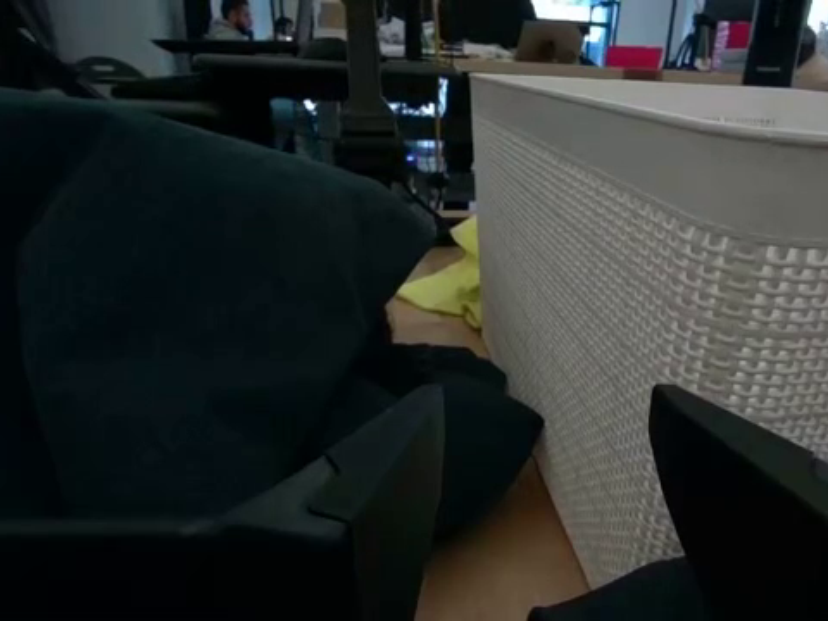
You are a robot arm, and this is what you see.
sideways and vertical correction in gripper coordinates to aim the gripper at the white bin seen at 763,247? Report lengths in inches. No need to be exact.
Move 2 in right and 1 in up.
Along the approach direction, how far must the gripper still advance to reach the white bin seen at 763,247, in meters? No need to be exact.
0.03 m in the pointing direction.
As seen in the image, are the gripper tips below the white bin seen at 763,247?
Yes.
